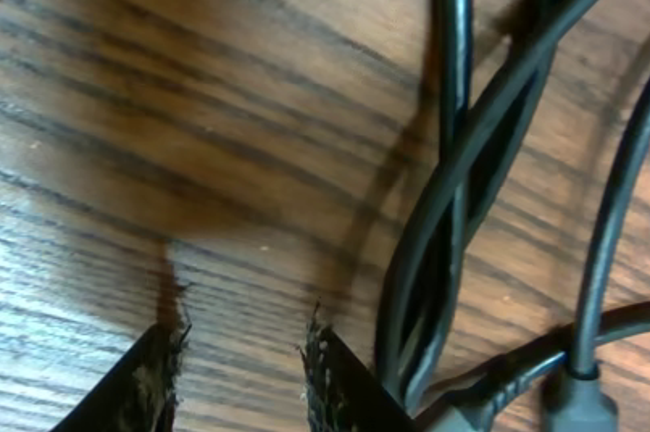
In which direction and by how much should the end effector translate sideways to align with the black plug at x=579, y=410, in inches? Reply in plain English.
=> The lateral move that lines the hand up with the black plug at x=579, y=410 is 2.8 in to the right.
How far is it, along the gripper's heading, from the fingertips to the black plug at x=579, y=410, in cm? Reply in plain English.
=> The gripper's remaining advance to be level with the black plug at x=579, y=410 is 0.6 cm.
